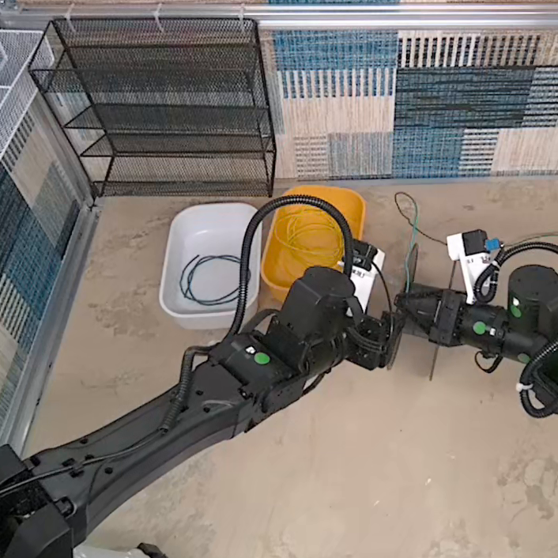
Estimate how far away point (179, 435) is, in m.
0.499
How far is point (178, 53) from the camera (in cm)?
104.6
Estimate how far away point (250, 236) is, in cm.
64.6
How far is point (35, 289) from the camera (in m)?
1.078
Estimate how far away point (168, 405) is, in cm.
51.0
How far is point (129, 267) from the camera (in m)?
1.118
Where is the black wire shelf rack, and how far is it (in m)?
(153, 105), 1.123 m
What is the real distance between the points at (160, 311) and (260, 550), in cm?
39.0
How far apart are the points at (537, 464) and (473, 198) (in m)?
0.537
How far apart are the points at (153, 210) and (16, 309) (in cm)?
31.1
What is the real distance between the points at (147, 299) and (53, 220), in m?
0.271
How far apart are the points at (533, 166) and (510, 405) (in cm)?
55.1
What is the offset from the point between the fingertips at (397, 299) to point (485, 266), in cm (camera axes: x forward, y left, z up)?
-5.7, -10.6, 4.6
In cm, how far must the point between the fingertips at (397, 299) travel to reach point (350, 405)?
23.2
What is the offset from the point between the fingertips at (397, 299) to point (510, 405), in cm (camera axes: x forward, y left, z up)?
12.7, -18.5, -17.7
